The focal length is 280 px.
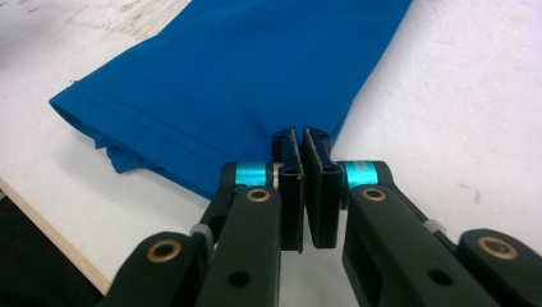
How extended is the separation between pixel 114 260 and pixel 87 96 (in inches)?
3.78

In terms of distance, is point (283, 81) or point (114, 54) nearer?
point (283, 81)

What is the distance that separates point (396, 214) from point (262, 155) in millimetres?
64

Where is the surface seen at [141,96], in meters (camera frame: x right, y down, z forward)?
(-0.074, -0.032, 0.159)

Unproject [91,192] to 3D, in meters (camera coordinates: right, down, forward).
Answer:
(-0.099, 0.022, 0.153)

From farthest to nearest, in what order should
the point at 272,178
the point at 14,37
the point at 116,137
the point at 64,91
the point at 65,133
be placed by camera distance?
1. the point at 14,37
2. the point at 65,133
3. the point at 64,91
4. the point at 116,137
5. the point at 272,178

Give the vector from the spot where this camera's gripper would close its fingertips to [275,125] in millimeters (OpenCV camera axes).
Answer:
(-7, -19, 15)

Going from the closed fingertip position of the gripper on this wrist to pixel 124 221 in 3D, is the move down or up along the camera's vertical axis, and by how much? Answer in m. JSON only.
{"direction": "down", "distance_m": 0.027}

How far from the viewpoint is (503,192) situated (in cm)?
10.2

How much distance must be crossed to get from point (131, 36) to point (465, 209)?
10.31 inches

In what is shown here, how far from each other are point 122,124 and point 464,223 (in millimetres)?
160

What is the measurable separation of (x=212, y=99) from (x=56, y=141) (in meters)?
0.119

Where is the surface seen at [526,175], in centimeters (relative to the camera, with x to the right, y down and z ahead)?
(9.5, 0.8, 10.3)

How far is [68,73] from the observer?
0.230 m

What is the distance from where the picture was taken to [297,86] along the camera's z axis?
142mm

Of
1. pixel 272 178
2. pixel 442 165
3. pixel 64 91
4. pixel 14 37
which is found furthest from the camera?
pixel 14 37

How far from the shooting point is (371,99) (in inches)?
5.47

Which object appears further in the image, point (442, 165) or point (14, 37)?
point (14, 37)

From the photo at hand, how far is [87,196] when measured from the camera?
5.98 inches

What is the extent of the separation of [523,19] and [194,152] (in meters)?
0.177

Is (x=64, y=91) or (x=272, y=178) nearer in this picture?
(x=272, y=178)

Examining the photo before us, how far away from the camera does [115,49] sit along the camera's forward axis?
0.231 meters

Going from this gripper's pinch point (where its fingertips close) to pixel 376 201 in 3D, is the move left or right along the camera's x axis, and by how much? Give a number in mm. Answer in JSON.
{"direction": "right", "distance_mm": 17}

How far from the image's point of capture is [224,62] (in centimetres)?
16.9

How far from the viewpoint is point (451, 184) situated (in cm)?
10.8

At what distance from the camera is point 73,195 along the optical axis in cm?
15.5

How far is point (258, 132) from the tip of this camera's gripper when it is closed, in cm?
2.6
